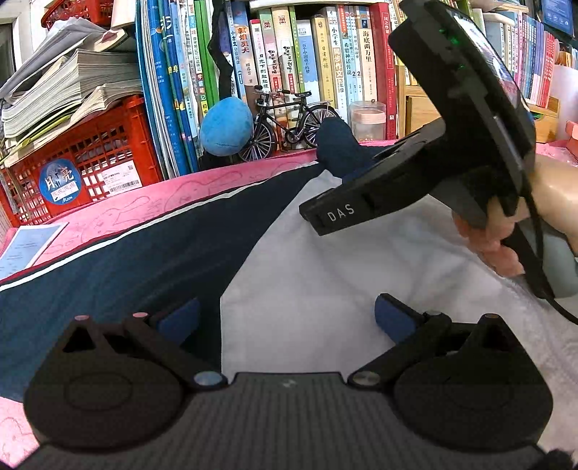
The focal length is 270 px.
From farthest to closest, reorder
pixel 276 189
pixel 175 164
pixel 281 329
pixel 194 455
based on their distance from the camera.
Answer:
pixel 175 164, pixel 276 189, pixel 281 329, pixel 194 455

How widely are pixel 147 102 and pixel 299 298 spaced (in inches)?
12.07

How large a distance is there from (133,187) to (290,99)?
10.16 inches

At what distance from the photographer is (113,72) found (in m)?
0.257

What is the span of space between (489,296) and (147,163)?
388mm

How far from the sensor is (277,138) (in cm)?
37.0

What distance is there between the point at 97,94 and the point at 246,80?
20.1cm

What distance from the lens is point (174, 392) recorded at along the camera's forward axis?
0.051m

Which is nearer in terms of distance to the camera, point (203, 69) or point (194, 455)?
point (194, 455)

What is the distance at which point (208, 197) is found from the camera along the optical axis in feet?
0.891

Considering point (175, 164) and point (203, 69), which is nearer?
point (203, 69)

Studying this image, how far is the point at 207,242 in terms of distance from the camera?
0.668 feet

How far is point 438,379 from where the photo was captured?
0.171 feet

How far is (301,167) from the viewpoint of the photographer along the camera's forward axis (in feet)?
0.919

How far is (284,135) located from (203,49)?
17.1 centimetres

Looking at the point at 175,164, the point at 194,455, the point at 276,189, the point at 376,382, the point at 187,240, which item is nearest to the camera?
the point at 194,455

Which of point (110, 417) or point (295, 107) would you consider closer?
point (110, 417)

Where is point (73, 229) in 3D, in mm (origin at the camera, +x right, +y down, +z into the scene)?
(-292, -6, 282)

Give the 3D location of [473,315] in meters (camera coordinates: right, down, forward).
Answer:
(0.098, 0.043, 0.113)

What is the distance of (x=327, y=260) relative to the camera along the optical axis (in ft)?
0.567

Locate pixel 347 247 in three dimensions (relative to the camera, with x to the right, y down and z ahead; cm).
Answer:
(4.0, 1.0, 17.9)

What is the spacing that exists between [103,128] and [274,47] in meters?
0.255

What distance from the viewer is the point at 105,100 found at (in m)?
0.204
